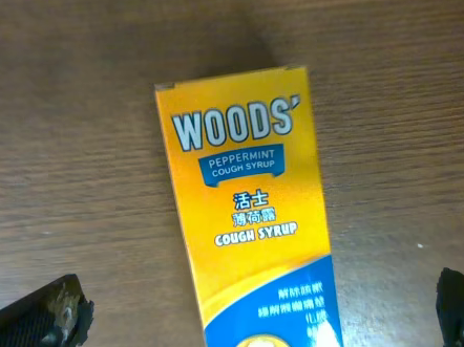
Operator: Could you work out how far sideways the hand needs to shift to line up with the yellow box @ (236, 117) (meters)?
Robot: left: 0.004
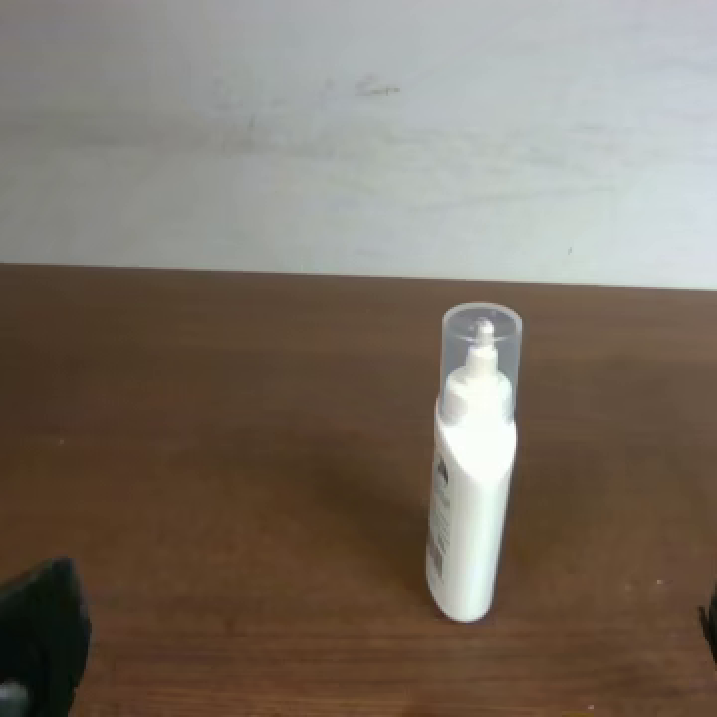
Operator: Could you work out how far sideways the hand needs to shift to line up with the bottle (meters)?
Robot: right: 0.027
